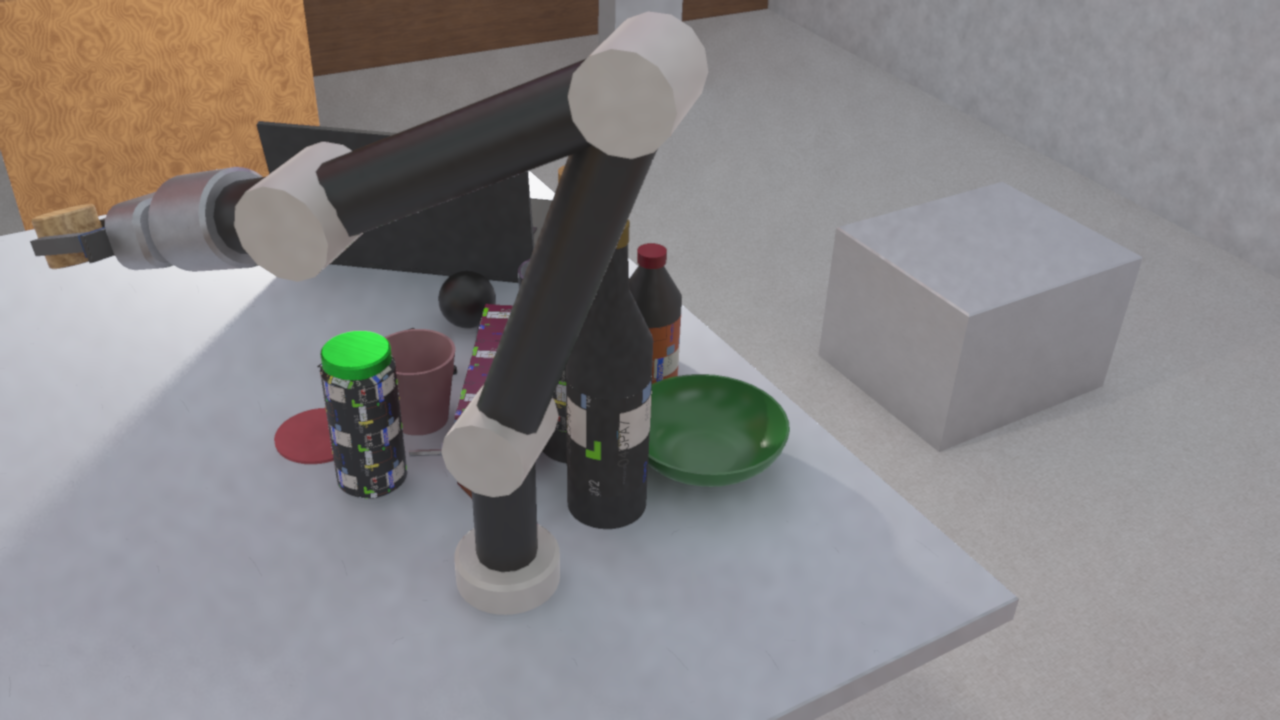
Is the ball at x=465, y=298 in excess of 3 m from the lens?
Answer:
No.
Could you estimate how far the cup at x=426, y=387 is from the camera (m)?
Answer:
1.1 m.
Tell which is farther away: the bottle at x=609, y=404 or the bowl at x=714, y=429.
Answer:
The bowl.
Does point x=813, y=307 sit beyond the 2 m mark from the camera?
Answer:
Yes.
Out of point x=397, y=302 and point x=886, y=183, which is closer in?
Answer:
Point x=397, y=302.
